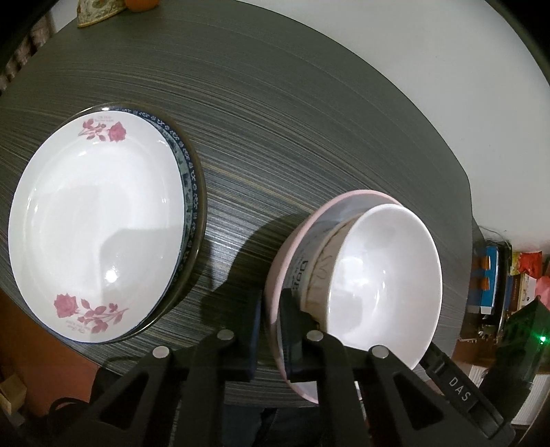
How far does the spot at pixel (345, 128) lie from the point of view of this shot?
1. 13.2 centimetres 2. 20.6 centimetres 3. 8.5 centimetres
2. 20.6 centimetres
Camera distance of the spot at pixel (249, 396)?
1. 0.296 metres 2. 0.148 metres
2. 0.148 metres
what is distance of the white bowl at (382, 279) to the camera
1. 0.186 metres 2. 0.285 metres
1. 0.186 metres
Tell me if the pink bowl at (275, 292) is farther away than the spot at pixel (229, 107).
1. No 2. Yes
1. No
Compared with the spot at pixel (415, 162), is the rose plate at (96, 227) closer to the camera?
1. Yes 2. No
1. Yes
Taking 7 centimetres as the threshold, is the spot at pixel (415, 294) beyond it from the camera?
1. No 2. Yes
2. Yes
